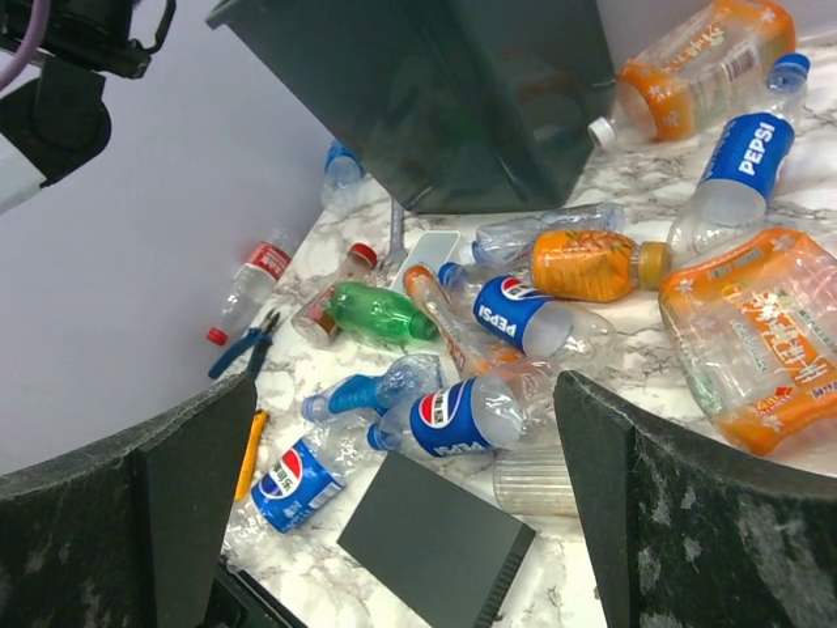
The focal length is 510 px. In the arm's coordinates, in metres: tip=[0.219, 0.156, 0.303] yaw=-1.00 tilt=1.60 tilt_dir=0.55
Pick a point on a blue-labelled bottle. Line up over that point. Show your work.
Blue-labelled bottle: pixel (559, 332)
Going straight down, the gripper lands at: (656, 599)
Offset right in the picture ≈ -0.008 m
Offset up in the picture ≈ 0.192 m
Picture right, in the arm's axes = (cos(yaw), sin(yaw)) = (cos(-1.00), sin(-1.00)) = (0.540, -0.841)
Picture up, in the arm's axes = (-sin(yaw), cos(yaw)) = (0.841, 0.540)
Move = offset right * picture right + offset up * picture up = -0.008 * (0.540, -0.841) + 0.192 * (0.841, 0.540) = (0.157, 0.110) m
Target = tip + move = (0.219, 0.156) + (0.157, 0.110) = (0.376, 0.266) m
Length of the move = sqrt(0.157^2 + 0.110^2) = 0.192 m
Lined up already (within 0.02 m)? 0.192 >= 0.02, so no
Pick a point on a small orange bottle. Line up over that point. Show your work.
Small orange bottle: pixel (599, 267)
Going straight down, the gripper lands at: (656, 599)
Offset right in the picture ≈ 0.040 m, ignoring height (the point only appears left of the landing spot because of the viewpoint)
Offset up in the picture ≈ 0.247 m
Picture right, in the arm's axes = (cos(yaw), sin(yaw)) = (cos(-1.00), sin(-1.00)) = (0.540, -0.841)
Picture up, in the arm's axes = (-sin(yaw), cos(yaw)) = (0.841, 0.540)
Move = offset right * picture right + offset up * picture up = 0.040 * (0.540, -0.841) + 0.247 * (0.841, 0.540) = (0.229, 0.100) m
Target = tip + move = (0.219, 0.156) + (0.229, 0.100) = (0.448, 0.256) m
Length of the move = sqrt(0.229^2 + 0.100^2) = 0.250 m
Lined up already (within 0.02 m)? 0.250 >= 0.02, so no
